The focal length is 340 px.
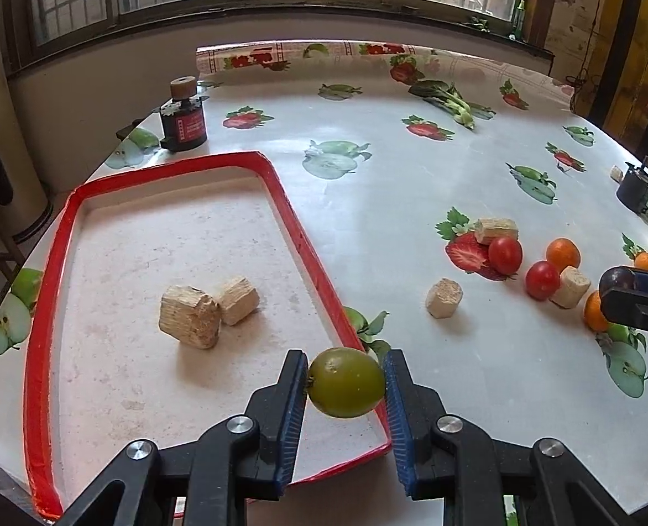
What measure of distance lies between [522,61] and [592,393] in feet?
5.023

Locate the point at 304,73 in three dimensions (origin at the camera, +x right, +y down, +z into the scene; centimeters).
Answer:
(-4.2, -37.1, 59.5)

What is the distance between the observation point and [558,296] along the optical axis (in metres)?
0.237

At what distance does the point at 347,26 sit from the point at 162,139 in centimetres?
112.5

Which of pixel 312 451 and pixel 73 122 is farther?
pixel 73 122

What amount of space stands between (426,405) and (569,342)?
21.8 cm

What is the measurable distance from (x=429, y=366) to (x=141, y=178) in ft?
1.017

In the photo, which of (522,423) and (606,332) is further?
(606,332)

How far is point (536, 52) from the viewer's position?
1.075 metres

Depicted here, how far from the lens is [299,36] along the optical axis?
3.809ft

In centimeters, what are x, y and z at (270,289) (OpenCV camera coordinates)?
(-3.9, 1.9, 24.4)

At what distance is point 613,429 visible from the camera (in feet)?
0.527

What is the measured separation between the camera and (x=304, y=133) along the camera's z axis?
0.430 meters

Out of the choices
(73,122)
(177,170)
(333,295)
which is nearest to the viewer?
(333,295)

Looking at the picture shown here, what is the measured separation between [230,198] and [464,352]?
9.71 inches

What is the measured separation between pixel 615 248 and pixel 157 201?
52.1cm

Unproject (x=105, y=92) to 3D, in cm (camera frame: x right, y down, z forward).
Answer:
(-108.0, -83.4, 126.0)

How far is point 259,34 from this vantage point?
114.9 centimetres

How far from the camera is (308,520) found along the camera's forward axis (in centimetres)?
13.8

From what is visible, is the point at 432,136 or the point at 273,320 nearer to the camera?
the point at 273,320

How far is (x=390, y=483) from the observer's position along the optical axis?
0.508 ft

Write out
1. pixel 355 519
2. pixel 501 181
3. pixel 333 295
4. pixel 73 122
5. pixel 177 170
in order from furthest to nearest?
1. pixel 73 122
2. pixel 501 181
3. pixel 177 170
4. pixel 333 295
5. pixel 355 519

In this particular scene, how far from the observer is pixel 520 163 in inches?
16.53
